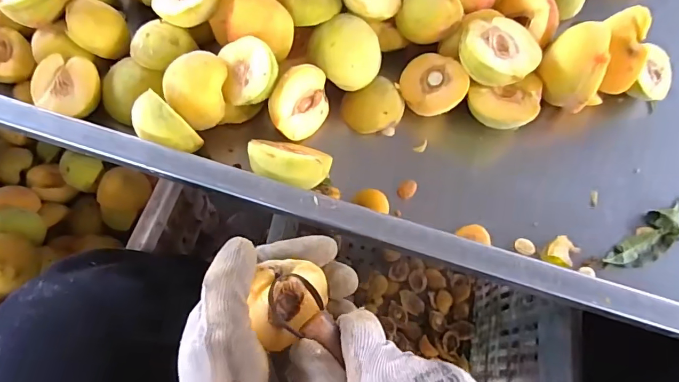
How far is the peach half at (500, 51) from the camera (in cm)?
36.6
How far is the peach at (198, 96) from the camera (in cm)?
34.5
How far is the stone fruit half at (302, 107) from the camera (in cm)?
36.8
